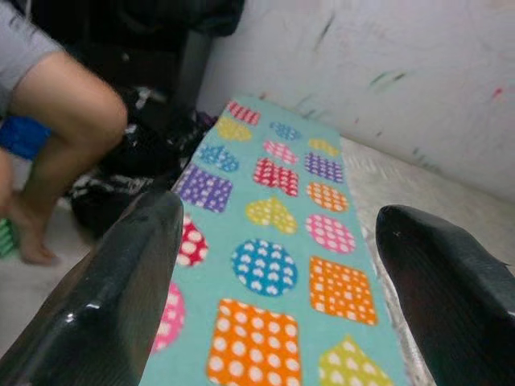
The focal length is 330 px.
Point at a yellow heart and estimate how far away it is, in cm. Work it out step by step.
Location: (265, 212)
Edges: (247, 205), (295, 220)
Size in pixels = √((295 − 247)² + (220 − 205)²) = 50 px
Physical size ≈ 12.1 cm
Depth = focal length × physical size ÷ size in pixels = 330 × 12.1 ÷ 50 = 79.9 cm
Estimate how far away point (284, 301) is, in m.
0.574
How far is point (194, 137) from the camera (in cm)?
103.3
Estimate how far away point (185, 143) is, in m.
1.031
